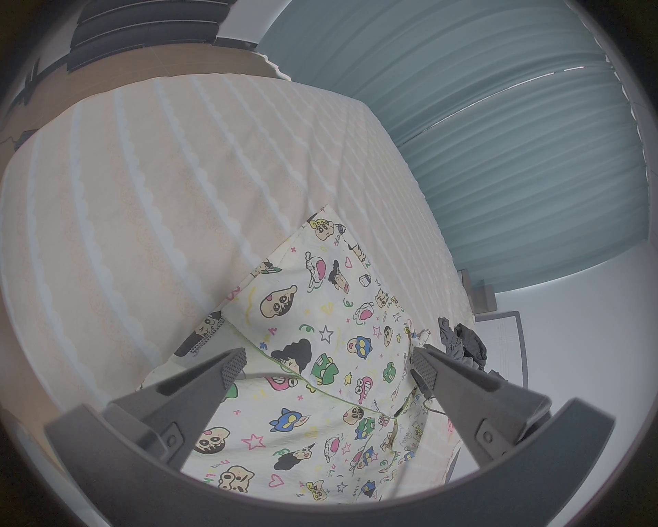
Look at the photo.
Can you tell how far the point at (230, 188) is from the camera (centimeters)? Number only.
21.2

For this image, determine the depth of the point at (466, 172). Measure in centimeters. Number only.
99.0

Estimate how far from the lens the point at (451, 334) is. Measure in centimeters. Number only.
65.1

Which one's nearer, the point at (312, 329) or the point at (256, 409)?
point at (256, 409)

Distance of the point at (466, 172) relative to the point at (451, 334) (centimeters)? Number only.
112.3

